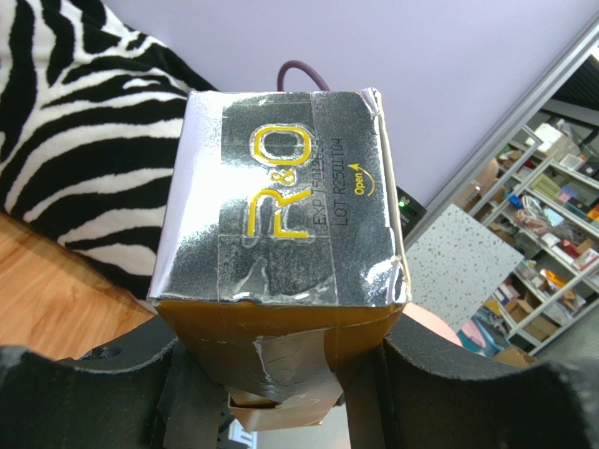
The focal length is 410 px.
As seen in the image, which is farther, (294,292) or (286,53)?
(286,53)

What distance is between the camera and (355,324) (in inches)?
3.01

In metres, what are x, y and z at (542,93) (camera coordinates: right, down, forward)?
(0.426, -0.230, 0.719)

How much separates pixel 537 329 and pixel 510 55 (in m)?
4.078

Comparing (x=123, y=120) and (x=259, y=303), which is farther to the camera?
(x=123, y=120)

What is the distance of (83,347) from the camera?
0.520 m

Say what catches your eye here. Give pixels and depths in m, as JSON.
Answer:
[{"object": "orange toothpaste carton", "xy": [286, 214], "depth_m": 0.080}, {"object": "zebra-striped blanket", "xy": [24, 121], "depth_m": 0.539}]

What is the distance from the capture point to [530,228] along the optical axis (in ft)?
14.074

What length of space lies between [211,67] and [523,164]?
15.581ft

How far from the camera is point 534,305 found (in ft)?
13.320

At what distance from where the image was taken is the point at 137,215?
22.82 inches

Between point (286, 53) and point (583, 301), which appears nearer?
point (286, 53)

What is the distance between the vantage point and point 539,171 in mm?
4344

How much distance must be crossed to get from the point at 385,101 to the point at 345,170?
2.273 ft

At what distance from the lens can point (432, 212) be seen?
2.675ft

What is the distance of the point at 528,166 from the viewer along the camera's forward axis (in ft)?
14.970

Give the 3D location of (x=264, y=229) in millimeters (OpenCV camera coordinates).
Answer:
(-7, 1, 78)
